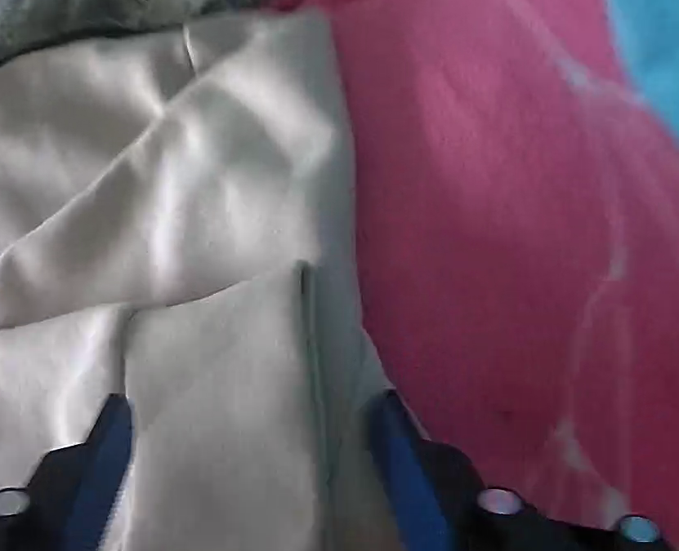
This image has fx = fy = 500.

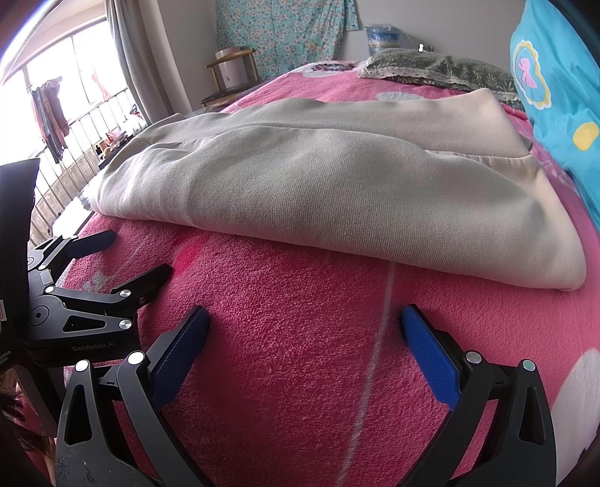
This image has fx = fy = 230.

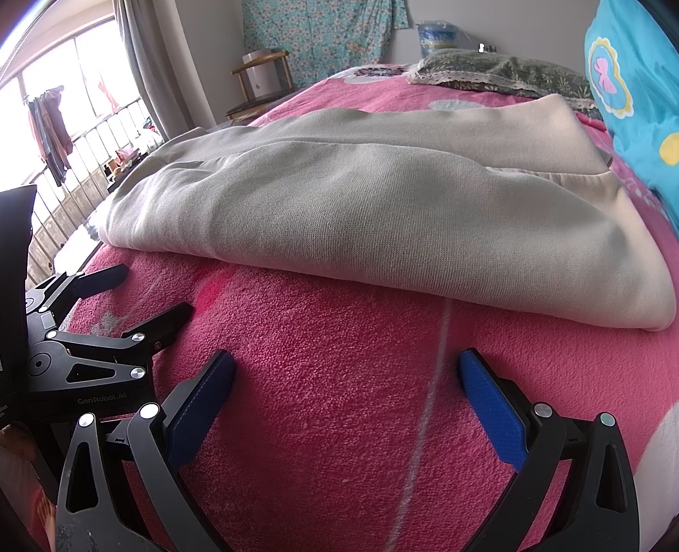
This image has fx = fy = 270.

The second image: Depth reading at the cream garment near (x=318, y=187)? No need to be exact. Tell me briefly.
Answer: Depth: 9cm.
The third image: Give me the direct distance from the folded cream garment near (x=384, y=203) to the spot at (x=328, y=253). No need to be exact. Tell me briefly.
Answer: It comes to 3cm.
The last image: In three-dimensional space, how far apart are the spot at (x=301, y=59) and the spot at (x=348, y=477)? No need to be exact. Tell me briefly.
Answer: approx 283cm
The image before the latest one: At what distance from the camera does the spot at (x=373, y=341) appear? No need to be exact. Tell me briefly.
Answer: Its depth is about 9cm.
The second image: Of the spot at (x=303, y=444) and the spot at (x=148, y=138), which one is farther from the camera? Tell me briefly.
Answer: The spot at (x=148, y=138) is deeper.
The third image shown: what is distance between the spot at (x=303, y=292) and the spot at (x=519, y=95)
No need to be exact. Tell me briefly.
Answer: I'd say 43cm.
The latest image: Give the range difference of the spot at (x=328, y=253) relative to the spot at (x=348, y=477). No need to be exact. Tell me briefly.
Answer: Something like 3cm.
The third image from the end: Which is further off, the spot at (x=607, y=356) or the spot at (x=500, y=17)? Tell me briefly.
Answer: I think the spot at (x=500, y=17).
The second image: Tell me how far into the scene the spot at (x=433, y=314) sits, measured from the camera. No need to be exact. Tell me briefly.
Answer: The camera is 9cm from the spot at (x=433, y=314).
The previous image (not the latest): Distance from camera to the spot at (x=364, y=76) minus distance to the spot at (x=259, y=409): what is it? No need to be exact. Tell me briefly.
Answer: Something like 31cm.
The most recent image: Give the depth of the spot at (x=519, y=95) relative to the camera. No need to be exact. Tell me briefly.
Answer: Estimated at 27cm.
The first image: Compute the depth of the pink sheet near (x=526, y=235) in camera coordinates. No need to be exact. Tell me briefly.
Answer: It's 15cm away.
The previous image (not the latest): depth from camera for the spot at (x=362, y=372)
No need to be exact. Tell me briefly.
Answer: It's 8cm away.
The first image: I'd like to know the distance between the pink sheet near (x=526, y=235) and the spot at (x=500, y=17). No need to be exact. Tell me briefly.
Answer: Somewhere around 10cm.
